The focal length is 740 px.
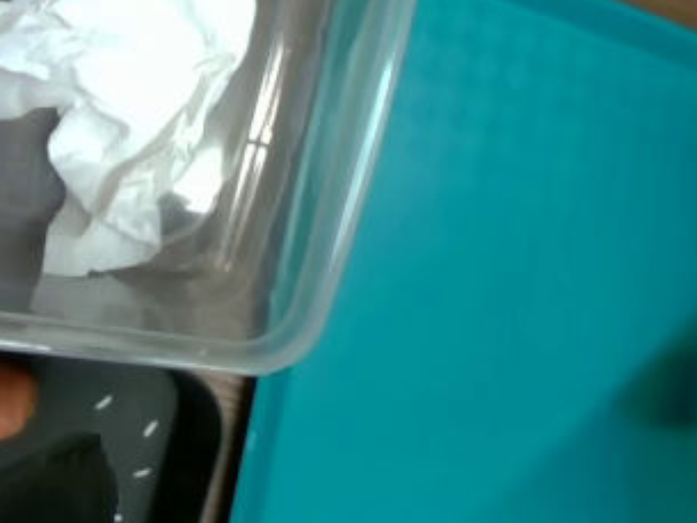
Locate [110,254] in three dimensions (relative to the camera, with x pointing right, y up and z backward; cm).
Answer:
(-7.8, 0.3, -26.5)

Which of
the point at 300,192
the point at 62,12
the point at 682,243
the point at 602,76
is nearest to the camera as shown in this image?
the point at 62,12

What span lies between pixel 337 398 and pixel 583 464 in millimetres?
145

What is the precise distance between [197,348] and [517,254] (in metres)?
0.19

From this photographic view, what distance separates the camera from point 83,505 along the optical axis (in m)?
0.10

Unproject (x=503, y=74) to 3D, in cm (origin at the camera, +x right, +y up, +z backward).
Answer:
(7.3, 8.8, -34.0)

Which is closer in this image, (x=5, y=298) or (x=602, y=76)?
(x=5, y=298)

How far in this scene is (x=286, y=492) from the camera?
1.086 ft

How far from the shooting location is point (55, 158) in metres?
0.27

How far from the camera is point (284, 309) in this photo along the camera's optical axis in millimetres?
222

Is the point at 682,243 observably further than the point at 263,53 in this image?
Yes

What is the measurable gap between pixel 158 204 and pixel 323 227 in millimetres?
80

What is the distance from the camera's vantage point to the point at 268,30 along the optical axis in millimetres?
303

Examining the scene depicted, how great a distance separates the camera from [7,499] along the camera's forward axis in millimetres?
83

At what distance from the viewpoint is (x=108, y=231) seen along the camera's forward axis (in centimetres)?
26.2

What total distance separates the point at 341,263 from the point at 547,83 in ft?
0.61

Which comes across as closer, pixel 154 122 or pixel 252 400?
pixel 154 122

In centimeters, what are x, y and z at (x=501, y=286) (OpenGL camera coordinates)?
(7.5, -1.2, -35.4)

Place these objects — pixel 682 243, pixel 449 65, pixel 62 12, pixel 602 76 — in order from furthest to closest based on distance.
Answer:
pixel 682 243 → pixel 602 76 → pixel 449 65 → pixel 62 12

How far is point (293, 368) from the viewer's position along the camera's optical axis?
32.4 centimetres

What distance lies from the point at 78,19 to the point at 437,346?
0.651ft

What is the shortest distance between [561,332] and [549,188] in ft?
0.24

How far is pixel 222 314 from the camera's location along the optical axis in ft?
0.99
